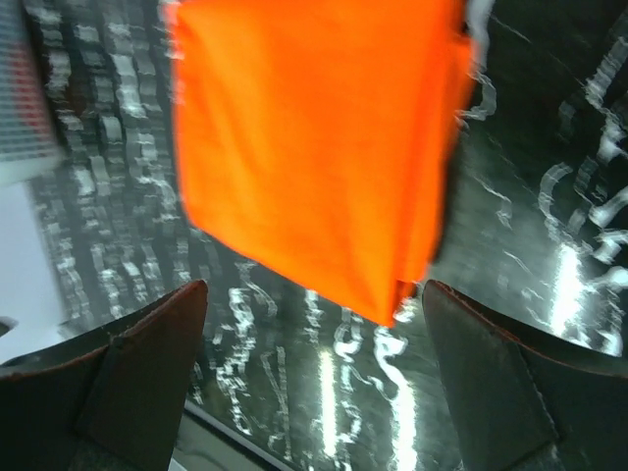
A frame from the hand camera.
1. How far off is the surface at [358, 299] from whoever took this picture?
26.9 cm
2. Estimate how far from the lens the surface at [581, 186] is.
19.5 cm
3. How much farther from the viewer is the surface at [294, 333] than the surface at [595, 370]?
29.5 cm
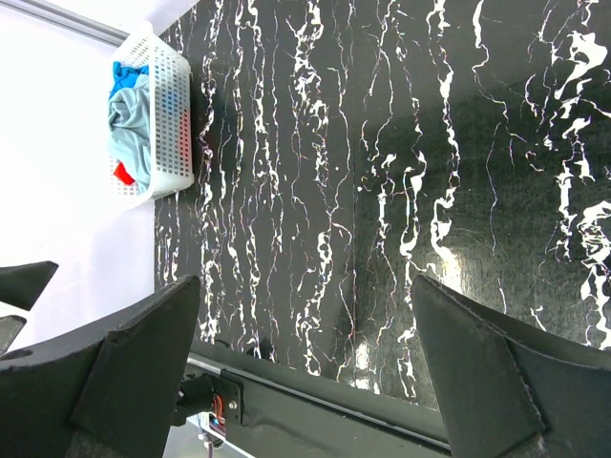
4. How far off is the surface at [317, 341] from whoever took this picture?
52.8 cm
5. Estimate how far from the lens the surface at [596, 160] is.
31.5 cm
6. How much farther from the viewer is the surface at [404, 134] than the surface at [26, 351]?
36.7 cm
